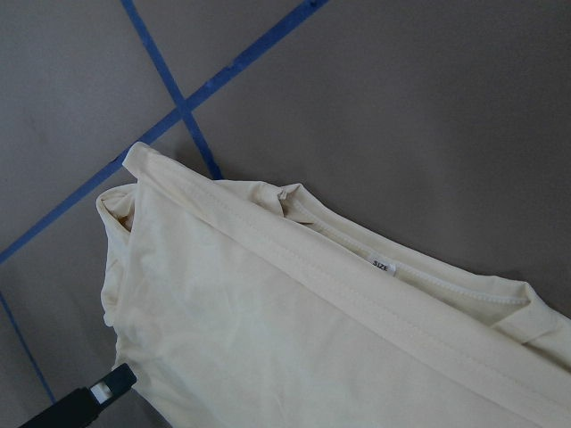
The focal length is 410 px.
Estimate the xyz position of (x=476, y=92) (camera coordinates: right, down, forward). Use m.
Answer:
(0.104, -0.066, 0.225)

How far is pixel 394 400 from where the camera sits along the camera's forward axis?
0.286 m

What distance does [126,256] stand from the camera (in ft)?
1.182

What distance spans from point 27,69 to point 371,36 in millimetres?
337

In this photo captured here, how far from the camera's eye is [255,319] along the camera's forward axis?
32.8 cm

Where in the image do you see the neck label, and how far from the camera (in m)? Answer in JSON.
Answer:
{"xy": [381, 265], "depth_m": 0.269}

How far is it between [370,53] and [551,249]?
15.0cm

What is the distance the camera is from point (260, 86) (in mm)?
282

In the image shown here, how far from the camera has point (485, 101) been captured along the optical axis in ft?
0.735

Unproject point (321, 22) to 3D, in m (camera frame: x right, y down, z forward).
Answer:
(0.021, -0.117, 0.253)

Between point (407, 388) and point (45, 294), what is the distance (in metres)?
0.398

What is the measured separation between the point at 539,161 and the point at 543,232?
1.53 inches

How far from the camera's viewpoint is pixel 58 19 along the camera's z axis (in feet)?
1.183

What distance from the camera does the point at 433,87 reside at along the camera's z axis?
234 mm

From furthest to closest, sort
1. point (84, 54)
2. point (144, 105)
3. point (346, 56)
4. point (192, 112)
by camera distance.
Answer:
point (84, 54), point (144, 105), point (192, 112), point (346, 56)

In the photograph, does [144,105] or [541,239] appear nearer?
[541,239]

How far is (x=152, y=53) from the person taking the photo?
31.9cm

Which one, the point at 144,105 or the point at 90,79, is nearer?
the point at 144,105
